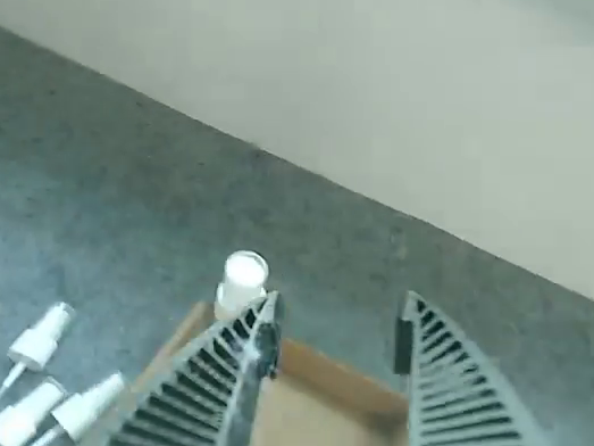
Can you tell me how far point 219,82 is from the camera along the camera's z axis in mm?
425

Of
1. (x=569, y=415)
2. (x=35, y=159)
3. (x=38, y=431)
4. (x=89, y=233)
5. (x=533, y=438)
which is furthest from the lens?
(x=35, y=159)

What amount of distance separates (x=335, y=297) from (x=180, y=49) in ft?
0.769

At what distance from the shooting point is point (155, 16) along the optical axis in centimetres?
40.8

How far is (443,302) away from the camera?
0.382 metres

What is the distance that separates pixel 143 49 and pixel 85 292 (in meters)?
0.209

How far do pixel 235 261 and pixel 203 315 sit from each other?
0.114m

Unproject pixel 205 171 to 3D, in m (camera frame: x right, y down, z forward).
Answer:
(-0.077, -0.044, 0.435)

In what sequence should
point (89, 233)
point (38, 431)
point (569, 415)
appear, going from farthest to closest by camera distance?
point (89, 233) > point (569, 415) > point (38, 431)

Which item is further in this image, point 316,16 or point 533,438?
point 316,16

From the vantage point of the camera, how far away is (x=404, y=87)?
0.341m

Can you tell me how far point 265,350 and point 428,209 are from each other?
0.329m

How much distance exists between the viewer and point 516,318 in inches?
14.92

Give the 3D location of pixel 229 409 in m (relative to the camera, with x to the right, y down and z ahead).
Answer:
(-0.011, 0.032, 0.089)

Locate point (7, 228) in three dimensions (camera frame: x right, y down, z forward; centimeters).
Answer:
(-21.0, 0.3, 38.9)

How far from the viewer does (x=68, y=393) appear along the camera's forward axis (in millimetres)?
326

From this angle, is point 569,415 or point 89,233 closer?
point 569,415

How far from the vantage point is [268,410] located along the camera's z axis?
32.7 cm

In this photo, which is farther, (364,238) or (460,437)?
(364,238)

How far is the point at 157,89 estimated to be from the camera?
0.469m

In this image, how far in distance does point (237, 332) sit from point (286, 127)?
0.332 metres

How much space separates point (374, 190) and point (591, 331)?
0.198 meters

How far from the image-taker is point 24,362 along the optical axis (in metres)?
0.327
